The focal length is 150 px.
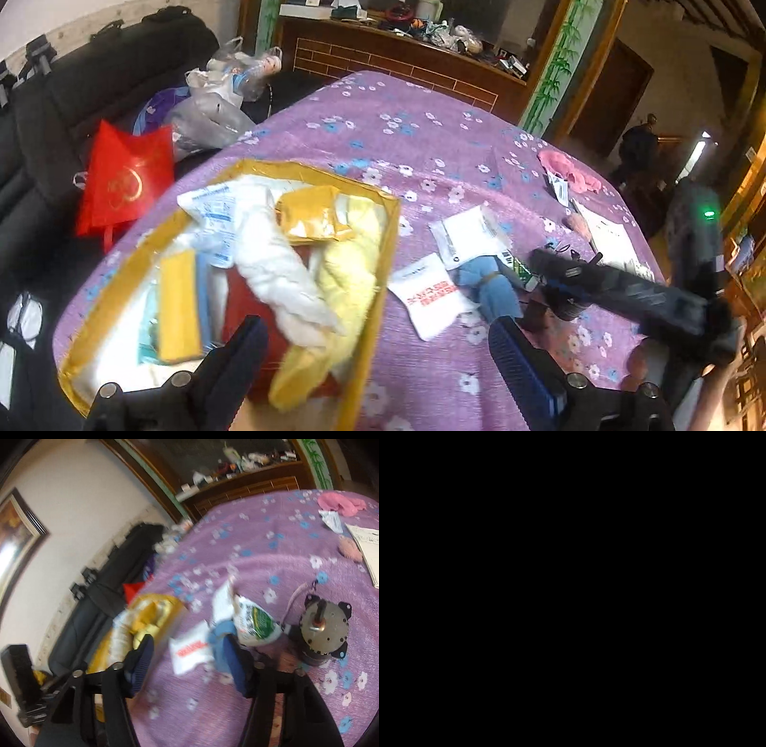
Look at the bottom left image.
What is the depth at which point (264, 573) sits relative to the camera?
0.23 meters

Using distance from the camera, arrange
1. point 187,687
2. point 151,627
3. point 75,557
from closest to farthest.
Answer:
point 187,687 < point 151,627 < point 75,557

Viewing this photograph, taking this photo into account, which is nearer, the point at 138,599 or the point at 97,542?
the point at 138,599

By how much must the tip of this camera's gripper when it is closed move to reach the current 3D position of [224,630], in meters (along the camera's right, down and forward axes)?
(0.047, 0.006, 0.059)

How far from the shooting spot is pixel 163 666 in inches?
9.48

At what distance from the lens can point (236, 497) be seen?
91.7cm

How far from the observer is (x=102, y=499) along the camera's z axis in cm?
112.1

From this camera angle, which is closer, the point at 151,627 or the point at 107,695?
the point at 107,695

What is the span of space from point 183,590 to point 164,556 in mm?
810

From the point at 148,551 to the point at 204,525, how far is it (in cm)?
91.0

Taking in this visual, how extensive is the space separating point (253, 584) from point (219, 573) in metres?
0.07

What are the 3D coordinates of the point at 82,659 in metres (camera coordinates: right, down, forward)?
(-0.882, 0.503, 0.900)

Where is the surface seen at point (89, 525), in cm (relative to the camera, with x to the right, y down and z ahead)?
(-101.6, -75.4, 109.9)

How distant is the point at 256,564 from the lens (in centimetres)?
24.0

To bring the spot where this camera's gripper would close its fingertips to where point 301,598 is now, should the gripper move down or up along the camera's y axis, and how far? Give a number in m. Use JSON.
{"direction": "up", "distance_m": 0.037}

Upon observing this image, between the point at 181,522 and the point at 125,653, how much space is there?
4.087ft

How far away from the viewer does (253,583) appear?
0.788 ft

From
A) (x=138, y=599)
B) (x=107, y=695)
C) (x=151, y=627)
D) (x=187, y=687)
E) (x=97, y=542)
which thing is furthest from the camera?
(x=97, y=542)

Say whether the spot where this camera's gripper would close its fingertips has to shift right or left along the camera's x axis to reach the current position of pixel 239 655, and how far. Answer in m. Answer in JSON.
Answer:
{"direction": "right", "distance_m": 0.032}

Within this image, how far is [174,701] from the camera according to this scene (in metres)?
0.18

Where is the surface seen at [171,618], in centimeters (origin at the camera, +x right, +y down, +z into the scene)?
(-3.2, 3.6, 26.8)

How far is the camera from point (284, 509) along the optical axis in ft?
1.03

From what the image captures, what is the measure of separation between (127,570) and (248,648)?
1.25 m

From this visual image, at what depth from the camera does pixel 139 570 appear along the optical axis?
1.26 metres

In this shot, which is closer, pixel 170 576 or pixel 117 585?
pixel 170 576

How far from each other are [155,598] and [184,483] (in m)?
1.45

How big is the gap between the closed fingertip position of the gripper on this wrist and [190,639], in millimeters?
120
